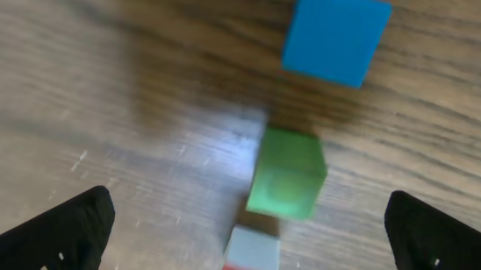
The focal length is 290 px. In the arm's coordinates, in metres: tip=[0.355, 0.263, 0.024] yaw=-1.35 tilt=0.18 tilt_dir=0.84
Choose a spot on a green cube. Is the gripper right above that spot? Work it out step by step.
Green cube: pixel (288, 174)
Where the gripper would land: (251, 184)
Gap right in the image: about 0.014 m
Gap up in the image: about 0.006 m
Image right, in the arm's axes = (cos(yaw), sin(yaw)) = (cos(-1.35), sin(-1.35)) = (0.219, -0.976)
Image up, in the arm's axes = (-sin(yaw), cos(yaw)) = (0.976, 0.219)
Move = gap right * image right + gap up * image up = 0.014 * (0.219, -0.976) + 0.006 * (0.976, 0.219) = (0.009, -0.012) m
Goal = tip + move = (0.355, 0.263) + (0.009, -0.012) = (0.364, 0.251) m
Distance to move = sqrt(0.009^2 + (-0.012)^2) = 0.015 m
Lined up (within 0.02 m)? 0.015 < 0.02, so yes
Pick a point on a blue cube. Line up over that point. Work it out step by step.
Blue cube: pixel (336, 33)
Where the gripper would land: (251, 184)
Gap right in the image: about 0.025 m
Gap up in the image: about 0.057 m
Image right, in the arm's axes = (cos(yaw), sin(yaw)) = (cos(-1.35), sin(-1.35)) = (0.219, -0.976)
Image up, in the arm's axes = (-sin(yaw), cos(yaw)) = (0.976, 0.219)
Move = gap right * image right + gap up * image up = 0.025 * (0.219, -0.976) + 0.057 * (0.976, 0.219) = (0.061, -0.012) m
Goal = tip + move = (0.355, 0.263) + (0.061, -0.012) = (0.416, 0.251) m
Distance to move = sqrt(0.061^2 + (-0.012)^2) = 0.062 m
Lined up already (within 0.02 m)? 0.062 >= 0.02, so no
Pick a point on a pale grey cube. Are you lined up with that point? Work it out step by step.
Pale grey cube: pixel (253, 248)
Where the gripper would land: (251, 184)
Gap right in the image: about 0.000 m
Gap up in the image: about -0.049 m
Image right, in the arm's axes = (cos(yaw), sin(yaw)) = (cos(-1.35), sin(-1.35)) = (0.219, -0.976)
Image up, in the arm's axes = (-sin(yaw), cos(yaw)) = (0.976, 0.219)
Move = gap right * image right + gap up * image up = 0.000 * (0.219, -0.976) + (-0.049) * (0.976, 0.219) = (-0.048, -0.011) m
Goal = tip + move = (0.355, 0.263) + (-0.048, -0.011) = (0.307, 0.252) m
Distance to move = sqrt((-0.048)^2 + (-0.011)^2) = 0.049 m
Lined up (within 0.02 m)? 0.049 >= 0.02, so no
